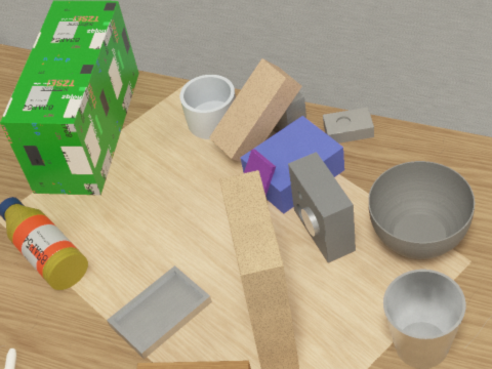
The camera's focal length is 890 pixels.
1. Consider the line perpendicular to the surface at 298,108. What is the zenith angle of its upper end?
90°
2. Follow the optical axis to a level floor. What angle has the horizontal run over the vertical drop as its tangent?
41°
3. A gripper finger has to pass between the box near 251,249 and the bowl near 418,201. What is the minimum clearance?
0.12m
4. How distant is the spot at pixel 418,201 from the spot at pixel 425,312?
0.17m
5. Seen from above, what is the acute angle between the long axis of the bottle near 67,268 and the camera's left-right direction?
50°
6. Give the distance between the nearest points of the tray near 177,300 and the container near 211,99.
0.22m
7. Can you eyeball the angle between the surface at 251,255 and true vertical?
90°
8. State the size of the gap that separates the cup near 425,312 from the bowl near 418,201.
0.05m
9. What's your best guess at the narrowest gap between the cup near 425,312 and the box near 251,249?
0.10m
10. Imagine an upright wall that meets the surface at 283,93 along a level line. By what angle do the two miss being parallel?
1°
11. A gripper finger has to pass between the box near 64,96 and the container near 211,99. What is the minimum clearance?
0.09m
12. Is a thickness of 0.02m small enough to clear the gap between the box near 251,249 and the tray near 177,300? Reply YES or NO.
YES
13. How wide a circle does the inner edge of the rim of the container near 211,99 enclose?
0.06m
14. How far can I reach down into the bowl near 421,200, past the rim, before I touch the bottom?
0.07m
